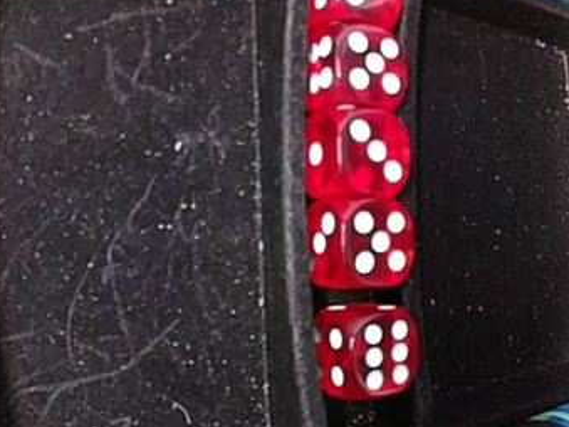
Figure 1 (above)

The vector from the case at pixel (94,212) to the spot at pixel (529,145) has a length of 106 millimeters.
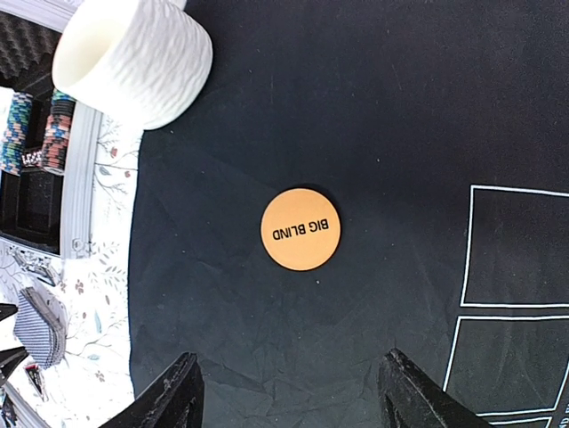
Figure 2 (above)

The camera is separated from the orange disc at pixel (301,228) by 181 millimeters.
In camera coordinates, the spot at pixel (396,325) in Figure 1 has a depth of 100 millimeters.
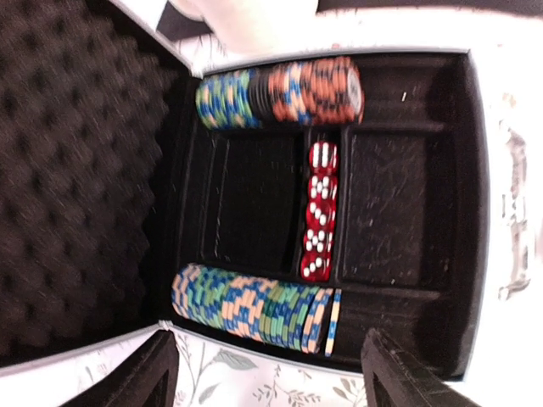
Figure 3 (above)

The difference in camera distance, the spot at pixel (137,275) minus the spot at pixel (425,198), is 24 millimeters.
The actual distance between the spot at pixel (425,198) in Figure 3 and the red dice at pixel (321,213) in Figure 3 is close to 65 millimeters.
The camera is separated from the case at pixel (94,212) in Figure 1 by 93 millimeters.
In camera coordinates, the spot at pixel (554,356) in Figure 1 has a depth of 140 millimeters.
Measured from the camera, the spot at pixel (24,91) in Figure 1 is 88 millimeters away.
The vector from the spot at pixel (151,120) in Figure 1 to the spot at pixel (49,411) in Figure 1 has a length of 53 millimeters.
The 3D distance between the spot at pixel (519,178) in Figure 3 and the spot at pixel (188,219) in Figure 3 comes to 226 millimeters.
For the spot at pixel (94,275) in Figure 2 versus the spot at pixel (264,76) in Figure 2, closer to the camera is the spot at pixel (264,76) in Figure 2.
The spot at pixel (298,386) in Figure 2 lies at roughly 179 millimeters from the camera.
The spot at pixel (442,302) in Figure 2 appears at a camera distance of 155 millimeters.
